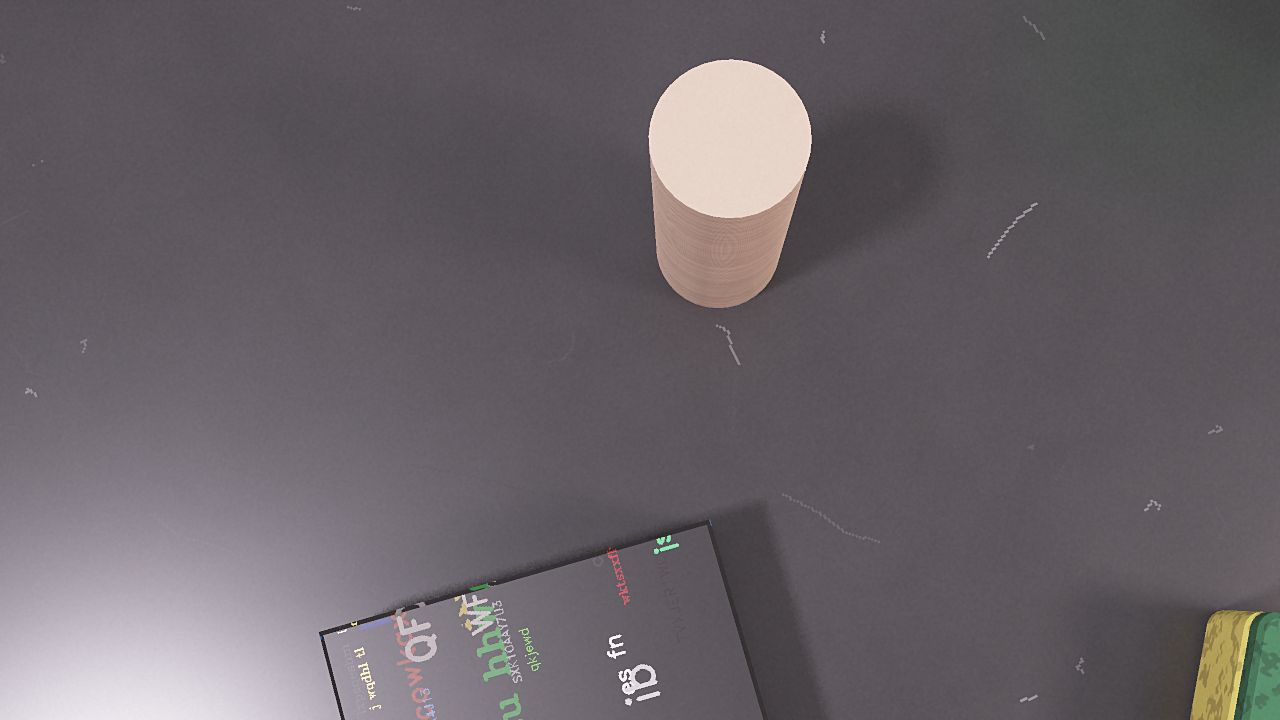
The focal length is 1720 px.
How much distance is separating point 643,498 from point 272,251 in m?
0.086

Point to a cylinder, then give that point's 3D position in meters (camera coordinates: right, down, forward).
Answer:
(725, 178), at (0.012, -0.026, 0.249)

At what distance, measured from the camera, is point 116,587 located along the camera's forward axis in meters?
0.323

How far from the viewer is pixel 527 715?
0.952ft

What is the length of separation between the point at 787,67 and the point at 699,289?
5.3 centimetres

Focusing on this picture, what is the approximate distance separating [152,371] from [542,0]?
104 millimetres

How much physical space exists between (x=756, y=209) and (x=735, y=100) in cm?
1.7

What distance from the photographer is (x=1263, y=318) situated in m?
0.325

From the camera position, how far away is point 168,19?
33.8 cm

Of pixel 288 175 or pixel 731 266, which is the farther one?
pixel 288 175

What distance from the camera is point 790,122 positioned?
25.0 centimetres

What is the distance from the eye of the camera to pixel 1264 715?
28.5 centimetres

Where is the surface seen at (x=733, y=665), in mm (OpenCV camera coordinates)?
(16, 52, 290)

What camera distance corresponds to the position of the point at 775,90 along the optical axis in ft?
0.823

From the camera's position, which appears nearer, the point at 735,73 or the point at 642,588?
the point at 735,73

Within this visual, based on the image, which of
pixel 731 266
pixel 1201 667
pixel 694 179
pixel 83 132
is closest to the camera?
pixel 694 179

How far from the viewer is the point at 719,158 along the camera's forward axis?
9.83 inches

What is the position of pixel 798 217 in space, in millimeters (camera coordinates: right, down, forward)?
(30, -27, 330)
